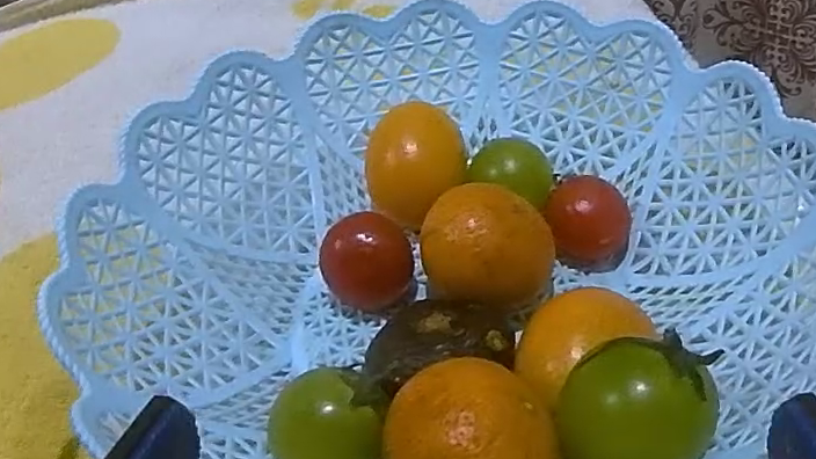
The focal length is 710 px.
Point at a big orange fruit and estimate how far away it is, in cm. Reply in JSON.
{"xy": [472, 447], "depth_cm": 13.0}
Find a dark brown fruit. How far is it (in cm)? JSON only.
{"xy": [441, 337], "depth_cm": 17.5}
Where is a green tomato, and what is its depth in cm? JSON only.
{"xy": [634, 413], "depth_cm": 13.1}
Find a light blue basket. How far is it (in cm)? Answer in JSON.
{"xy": [208, 187], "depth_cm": 22.2}
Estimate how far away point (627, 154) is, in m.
0.24
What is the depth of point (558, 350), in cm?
16.7
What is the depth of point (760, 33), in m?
0.60
